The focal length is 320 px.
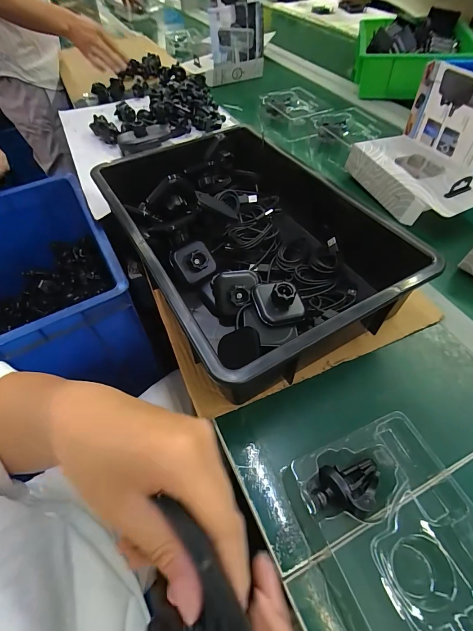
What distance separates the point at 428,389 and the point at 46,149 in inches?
54.89

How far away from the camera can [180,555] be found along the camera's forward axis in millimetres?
144

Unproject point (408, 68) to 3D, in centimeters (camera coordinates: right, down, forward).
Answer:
(40.5, -58.2, 75.0)

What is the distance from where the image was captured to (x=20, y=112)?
106.6cm

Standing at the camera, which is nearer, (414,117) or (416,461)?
(416,461)

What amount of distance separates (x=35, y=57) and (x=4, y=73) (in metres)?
0.138

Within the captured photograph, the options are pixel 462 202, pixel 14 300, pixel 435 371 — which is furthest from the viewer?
pixel 14 300

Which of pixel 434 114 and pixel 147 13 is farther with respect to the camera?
pixel 147 13

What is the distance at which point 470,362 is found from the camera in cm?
37.0

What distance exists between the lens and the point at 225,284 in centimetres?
38.7

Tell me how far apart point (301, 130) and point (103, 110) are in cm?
52.5

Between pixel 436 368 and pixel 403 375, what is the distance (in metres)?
0.040

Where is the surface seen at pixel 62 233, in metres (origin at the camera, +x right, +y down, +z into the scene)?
(-0.417, -0.196, 0.763)

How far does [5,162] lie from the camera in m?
0.702

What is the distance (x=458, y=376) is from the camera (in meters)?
0.358

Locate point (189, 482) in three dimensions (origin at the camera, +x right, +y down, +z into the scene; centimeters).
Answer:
(-2.1, 7.6, 14.4)

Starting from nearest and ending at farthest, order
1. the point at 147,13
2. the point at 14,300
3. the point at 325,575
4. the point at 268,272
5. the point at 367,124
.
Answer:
the point at 325,575 < the point at 268,272 < the point at 367,124 < the point at 14,300 < the point at 147,13

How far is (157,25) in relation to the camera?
4.644ft

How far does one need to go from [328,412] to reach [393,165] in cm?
44.6

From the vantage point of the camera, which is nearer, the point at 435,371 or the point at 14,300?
the point at 435,371

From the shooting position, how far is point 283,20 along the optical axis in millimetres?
1553

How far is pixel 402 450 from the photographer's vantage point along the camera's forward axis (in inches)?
11.58

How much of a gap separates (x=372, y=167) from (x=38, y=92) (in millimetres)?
1057
